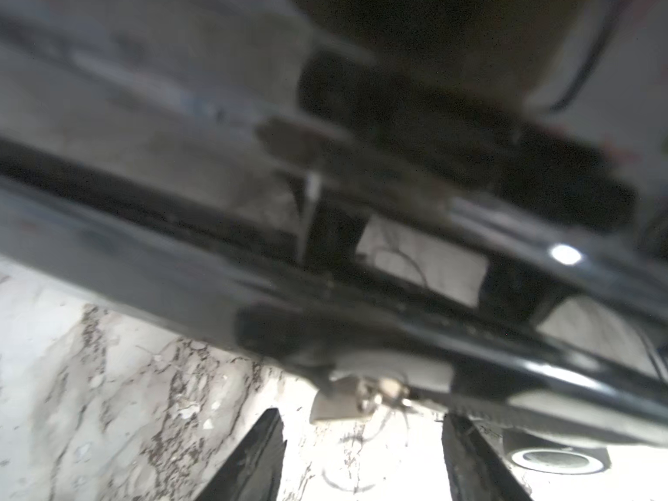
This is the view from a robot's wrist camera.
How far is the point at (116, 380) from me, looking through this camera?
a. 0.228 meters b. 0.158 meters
b. 0.158 meters
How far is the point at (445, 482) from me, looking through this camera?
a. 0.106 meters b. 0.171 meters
b. 0.171 meters
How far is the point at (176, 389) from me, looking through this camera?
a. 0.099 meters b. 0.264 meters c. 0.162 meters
c. 0.162 meters
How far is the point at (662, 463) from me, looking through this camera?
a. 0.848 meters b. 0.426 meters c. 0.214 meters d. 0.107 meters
c. 0.214 meters
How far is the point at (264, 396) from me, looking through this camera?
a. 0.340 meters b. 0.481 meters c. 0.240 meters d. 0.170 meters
d. 0.170 meters
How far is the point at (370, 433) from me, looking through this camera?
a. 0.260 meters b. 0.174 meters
b. 0.174 meters
